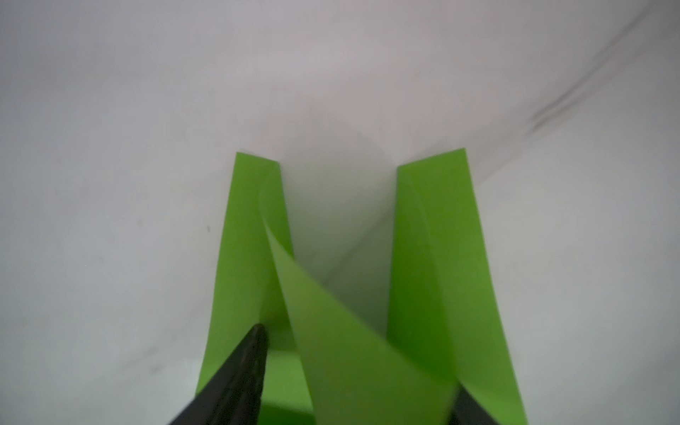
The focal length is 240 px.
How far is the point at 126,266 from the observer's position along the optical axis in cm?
9.3

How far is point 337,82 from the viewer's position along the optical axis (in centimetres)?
8.6

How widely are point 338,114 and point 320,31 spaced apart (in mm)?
27

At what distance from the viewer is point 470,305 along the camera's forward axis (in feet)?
0.313

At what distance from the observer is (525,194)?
92 mm

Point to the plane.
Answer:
(437, 258)

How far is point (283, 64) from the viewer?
8.5 centimetres

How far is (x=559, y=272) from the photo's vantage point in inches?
3.76

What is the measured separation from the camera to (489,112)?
88mm

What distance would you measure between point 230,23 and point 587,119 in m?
0.136

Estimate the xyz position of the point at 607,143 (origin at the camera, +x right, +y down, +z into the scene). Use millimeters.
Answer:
(105, -21, 90)

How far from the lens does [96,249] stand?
0.092 m

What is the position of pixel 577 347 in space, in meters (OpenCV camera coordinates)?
(0.103, 0.057, 0.099)

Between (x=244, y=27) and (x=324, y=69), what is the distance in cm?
3.1

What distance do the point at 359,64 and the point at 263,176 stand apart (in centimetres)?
5.2
